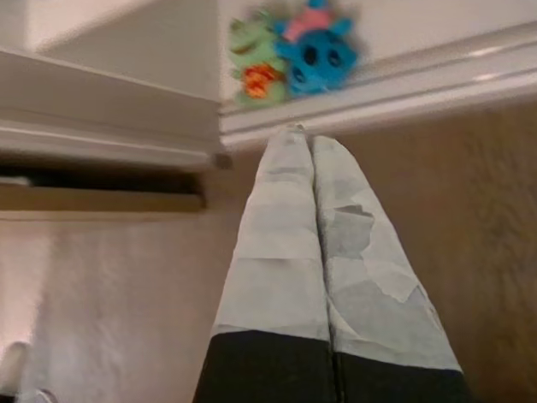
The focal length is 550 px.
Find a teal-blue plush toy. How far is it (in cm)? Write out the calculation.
Position in the image: (311, 44)
Edges: (307, 2), (325, 91)
Size in the image = sqrt((325 - 307)^2 + (91 - 2)^2) = 91 px
Physical size: about 17.3 cm
Depth = focal length * physical size / size in the image = 550 * 17.3 / 91 = 104.6 cm
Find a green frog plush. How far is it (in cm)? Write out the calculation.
Position in the image: (258, 70)
Edges: (251, 18), (264, 105)
Size in the image = sqrt((264 - 251)^2 + (105 - 18)^2) = 88 px
Physical size: about 17.0 cm
Depth = focal length * physical size / size in the image = 550 * 17.0 / 88 = 106.2 cm
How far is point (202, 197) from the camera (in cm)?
133.3
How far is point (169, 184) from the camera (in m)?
1.345
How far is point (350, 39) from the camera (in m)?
1.019
